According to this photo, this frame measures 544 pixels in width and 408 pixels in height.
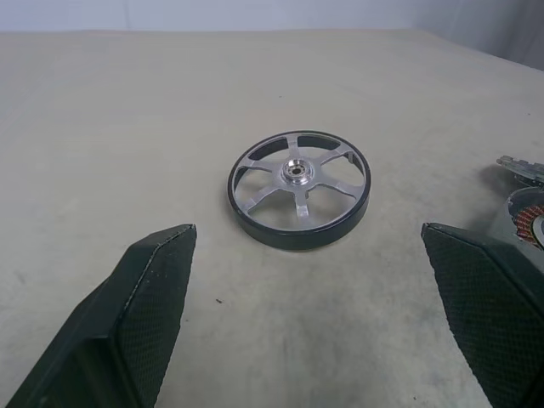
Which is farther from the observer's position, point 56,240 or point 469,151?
point 469,151

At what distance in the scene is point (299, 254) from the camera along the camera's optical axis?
16.2cm

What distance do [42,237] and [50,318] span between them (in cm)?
4.9

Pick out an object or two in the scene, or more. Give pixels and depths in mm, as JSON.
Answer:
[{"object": "spoked rotor", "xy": [300, 187], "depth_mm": 167}]

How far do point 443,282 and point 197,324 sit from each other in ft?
0.29

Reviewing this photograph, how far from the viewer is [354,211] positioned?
160 millimetres

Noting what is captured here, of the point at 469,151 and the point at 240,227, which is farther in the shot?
the point at 469,151

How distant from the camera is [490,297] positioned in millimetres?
69

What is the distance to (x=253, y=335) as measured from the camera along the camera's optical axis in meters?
0.13

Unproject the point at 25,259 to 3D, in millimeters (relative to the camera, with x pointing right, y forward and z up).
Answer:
(-113, 149, -24)

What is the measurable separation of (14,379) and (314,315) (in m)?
0.11

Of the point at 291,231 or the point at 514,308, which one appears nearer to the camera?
the point at 514,308

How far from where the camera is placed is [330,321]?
0.13 meters

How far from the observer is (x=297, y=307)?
138mm

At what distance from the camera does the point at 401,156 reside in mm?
244

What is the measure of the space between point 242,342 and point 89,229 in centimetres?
9.8

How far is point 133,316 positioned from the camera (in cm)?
6.2

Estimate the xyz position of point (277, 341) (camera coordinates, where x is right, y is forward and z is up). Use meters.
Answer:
(0.001, 0.126, -0.051)
